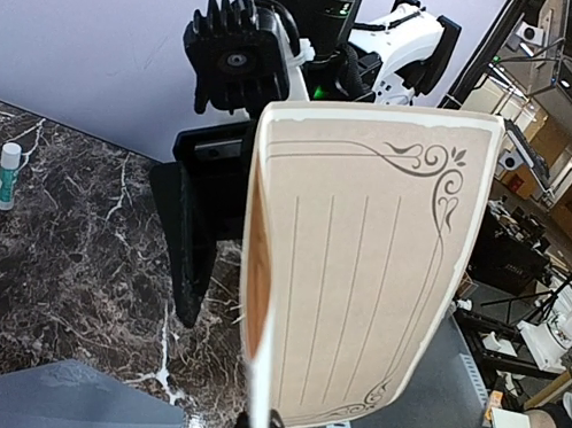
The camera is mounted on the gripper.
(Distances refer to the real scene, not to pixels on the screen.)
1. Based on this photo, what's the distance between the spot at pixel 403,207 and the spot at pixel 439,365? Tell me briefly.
Roughly 24.9 in.
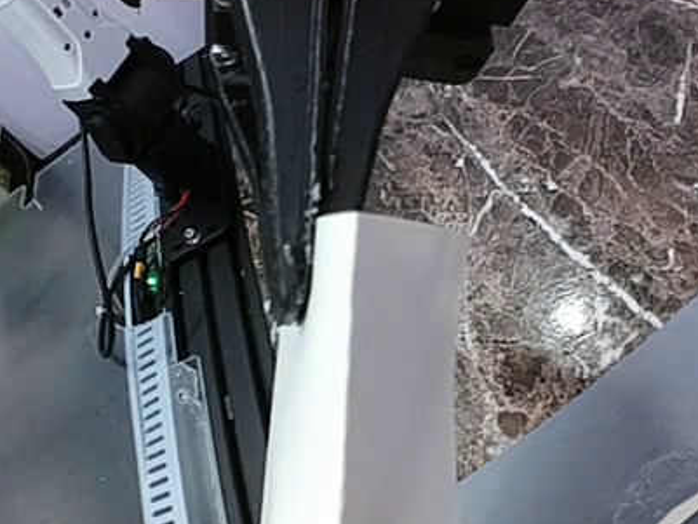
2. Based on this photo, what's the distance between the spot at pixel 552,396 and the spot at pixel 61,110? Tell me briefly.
Roughly 25.9 in.
